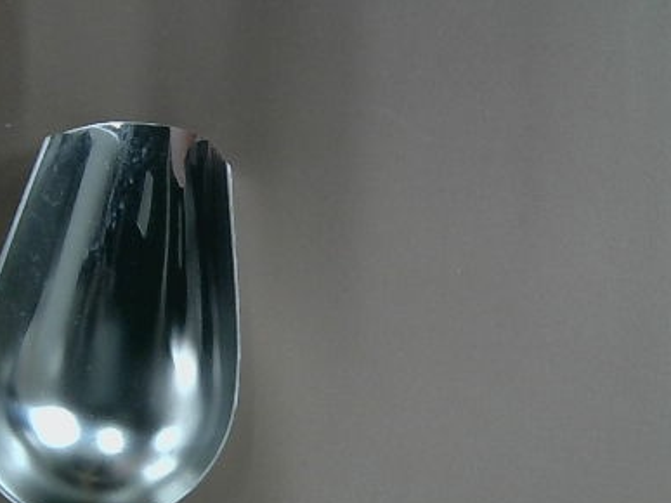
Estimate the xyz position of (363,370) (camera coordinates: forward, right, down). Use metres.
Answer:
(0.324, 0.011, 0.048)

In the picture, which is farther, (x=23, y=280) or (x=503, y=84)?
(x=503, y=84)

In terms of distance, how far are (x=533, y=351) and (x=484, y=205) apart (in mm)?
62

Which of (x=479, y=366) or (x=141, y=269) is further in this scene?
(x=479, y=366)

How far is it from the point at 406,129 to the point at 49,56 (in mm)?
144

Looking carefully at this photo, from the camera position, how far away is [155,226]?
30.0 centimetres

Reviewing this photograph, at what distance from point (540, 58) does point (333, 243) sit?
108 millimetres

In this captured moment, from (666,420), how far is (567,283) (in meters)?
0.069

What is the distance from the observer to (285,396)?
1.068ft

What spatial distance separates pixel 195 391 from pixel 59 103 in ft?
0.419

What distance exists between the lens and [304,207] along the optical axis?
32.2 centimetres

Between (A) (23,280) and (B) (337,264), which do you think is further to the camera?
(B) (337,264)

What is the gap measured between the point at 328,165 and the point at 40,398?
13.9cm

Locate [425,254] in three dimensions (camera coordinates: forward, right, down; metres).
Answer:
(0.321, 0.036, 0.001)

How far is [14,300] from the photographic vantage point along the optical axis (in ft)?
0.955

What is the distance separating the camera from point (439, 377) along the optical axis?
1.061 ft

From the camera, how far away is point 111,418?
0.284 metres

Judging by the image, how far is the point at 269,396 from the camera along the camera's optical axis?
0.326 meters

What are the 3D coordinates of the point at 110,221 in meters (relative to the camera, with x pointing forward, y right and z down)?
(0.298, -0.084, -0.011)

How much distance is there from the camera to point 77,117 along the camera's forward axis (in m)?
0.321

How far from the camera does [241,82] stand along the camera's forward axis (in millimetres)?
320
